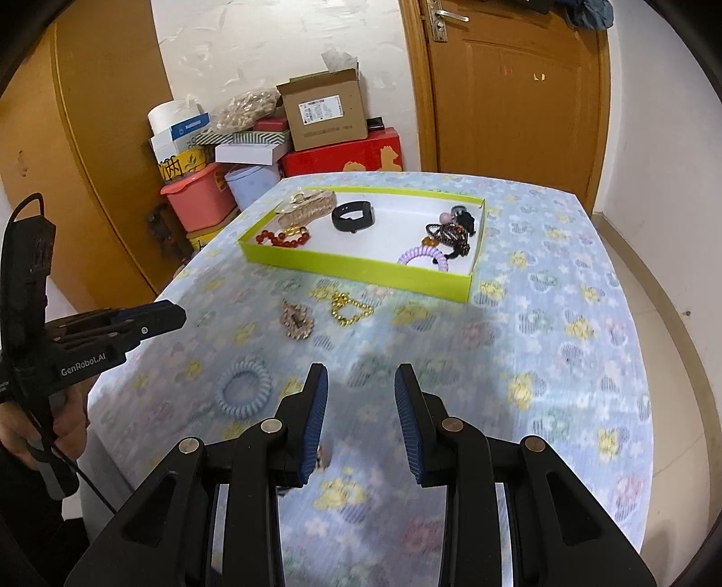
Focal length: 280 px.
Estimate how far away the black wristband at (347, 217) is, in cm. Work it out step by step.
True size ≈ 5.2 cm
Edge pixels: (332, 221), (372, 213)
Apparent size = √((372 − 332)² + (221 − 213)²) = 41 px
Distance = focal length × true size ÷ apparent size = 280 × 5.2 ÷ 41 = 35.5 cm
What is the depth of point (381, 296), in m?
0.261
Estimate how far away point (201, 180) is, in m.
0.745
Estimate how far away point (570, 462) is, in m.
0.124
